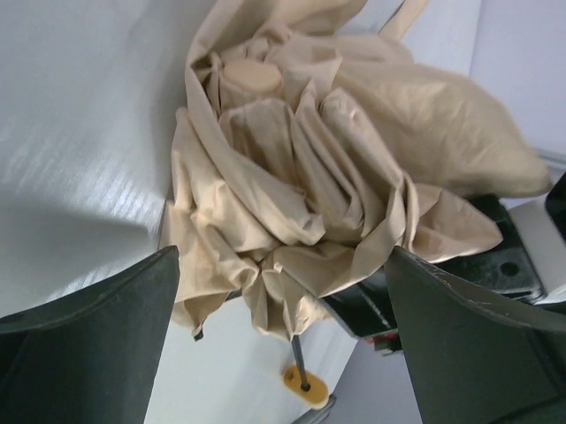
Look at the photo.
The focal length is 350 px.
Prompt: Give me the range from the camera to the surface at (124, 206). (Unit: millimeters) Just the number.
Response: 128

Prompt: Quick one: the surface at (294, 289) or the surface at (172, 295), which is farther out from the camera?
Response: surface at (294, 289)

Prompt: From where the camera is, is the surface at (5, 261) the more distant one compared to the surface at (147, 252)? True or false?
Response: false

Prompt: Depth estimate for the surface at (398, 71), please. (Unit: millimeters) Just the number.
Response: 154

Prompt: If I'm looking through this camera, how far away is the surface at (281, 113) in millimeters? Just the number.
Response: 125

Prompt: The surface at (5, 261) and the surface at (281, 113): distance in millimeters? Just the number.
Response: 99

Prompt: Give an estimate of the distance between the surface at (398, 71) and the surface at (172, 295). (Unit: millimeters) Just the number.
Response: 137

